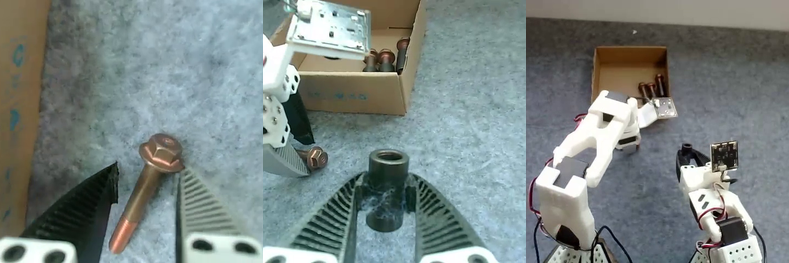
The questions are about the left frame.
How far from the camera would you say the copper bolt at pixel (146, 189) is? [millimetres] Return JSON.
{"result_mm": 119}
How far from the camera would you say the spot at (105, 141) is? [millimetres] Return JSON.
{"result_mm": 121}
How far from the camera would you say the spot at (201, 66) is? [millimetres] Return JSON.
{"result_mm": 105}
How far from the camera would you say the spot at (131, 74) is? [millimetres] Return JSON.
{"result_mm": 108}
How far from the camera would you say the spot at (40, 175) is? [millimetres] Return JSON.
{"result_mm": 131}
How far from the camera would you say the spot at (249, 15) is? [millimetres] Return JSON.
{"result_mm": 96}
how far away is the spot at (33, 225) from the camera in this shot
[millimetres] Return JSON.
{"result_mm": 84}
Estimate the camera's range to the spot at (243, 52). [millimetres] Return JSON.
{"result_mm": 101}
